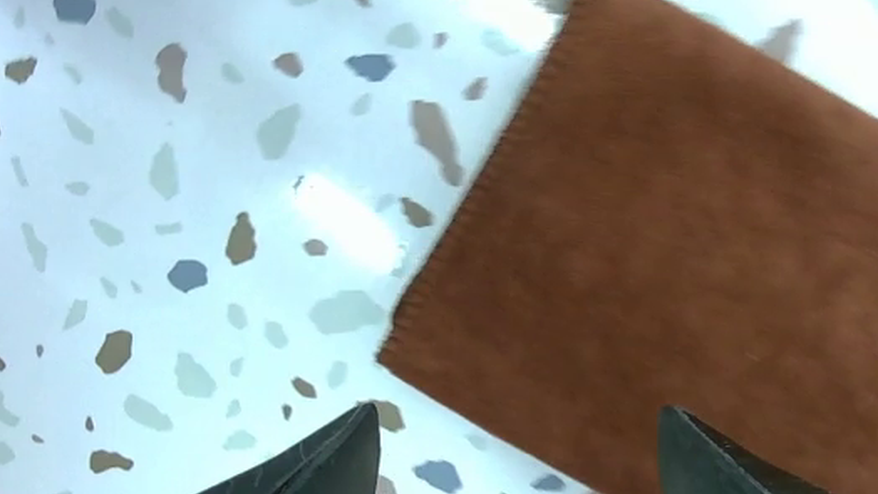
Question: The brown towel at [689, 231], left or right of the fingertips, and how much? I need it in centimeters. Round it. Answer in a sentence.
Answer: Compared with the fingertips, the brown towel at [689, 231] sits off to the side by 5 cm to the right.

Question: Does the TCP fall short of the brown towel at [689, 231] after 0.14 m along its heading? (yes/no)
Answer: no

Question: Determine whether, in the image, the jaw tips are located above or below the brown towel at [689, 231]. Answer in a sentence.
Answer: In the image, the jaw tips are below the brown towel at [689, 231].

